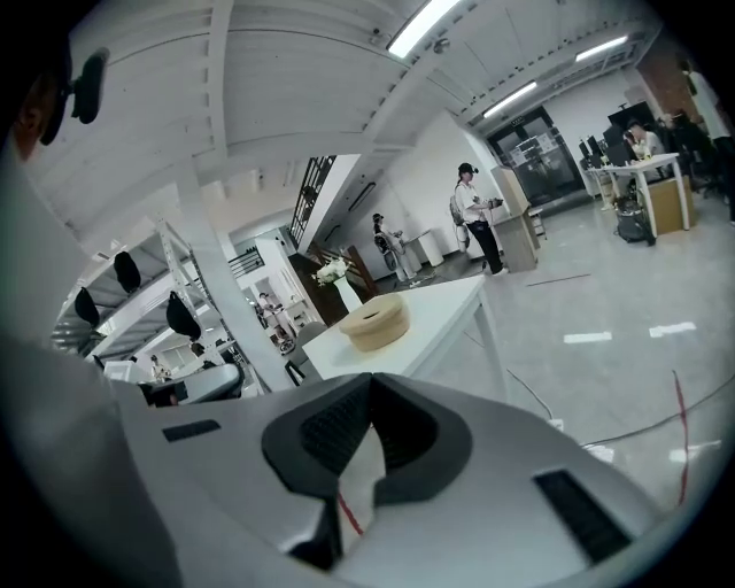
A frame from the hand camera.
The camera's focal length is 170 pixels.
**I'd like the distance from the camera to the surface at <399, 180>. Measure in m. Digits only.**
3.32

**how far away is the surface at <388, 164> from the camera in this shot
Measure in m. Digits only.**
3.27

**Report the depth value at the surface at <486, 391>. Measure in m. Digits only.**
0.87

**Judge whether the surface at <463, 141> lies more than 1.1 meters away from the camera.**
yes

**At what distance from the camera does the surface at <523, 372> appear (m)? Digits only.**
0.79

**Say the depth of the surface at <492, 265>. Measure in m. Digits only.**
2.23

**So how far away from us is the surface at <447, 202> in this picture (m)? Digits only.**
2.89

